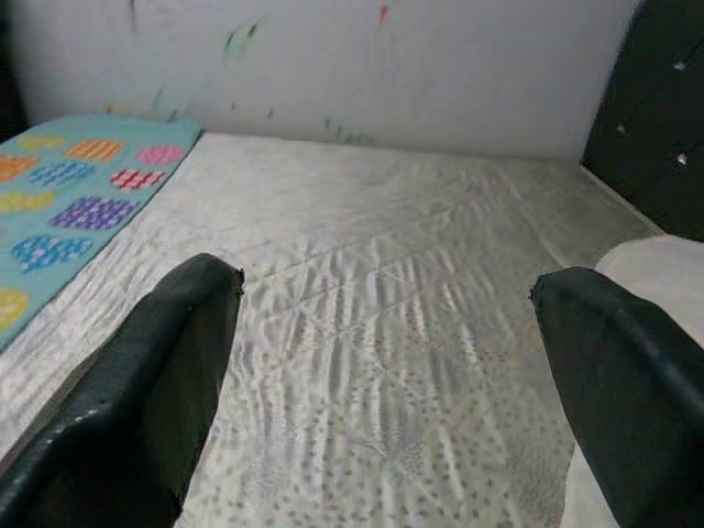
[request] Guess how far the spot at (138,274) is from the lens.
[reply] Around 28.9 inches.
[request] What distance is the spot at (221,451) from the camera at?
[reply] Around 18.7 inches.
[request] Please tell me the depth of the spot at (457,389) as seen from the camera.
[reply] Around 22.8 inches.
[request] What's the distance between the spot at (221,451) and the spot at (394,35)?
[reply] Around 45.9 inches.
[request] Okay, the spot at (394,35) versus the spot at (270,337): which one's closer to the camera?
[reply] The spot at (270,337).
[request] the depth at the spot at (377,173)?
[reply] Around 47.5 inches.
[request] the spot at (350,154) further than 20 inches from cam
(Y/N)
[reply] Y.
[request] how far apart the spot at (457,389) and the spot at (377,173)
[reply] Around 29.4 inches.
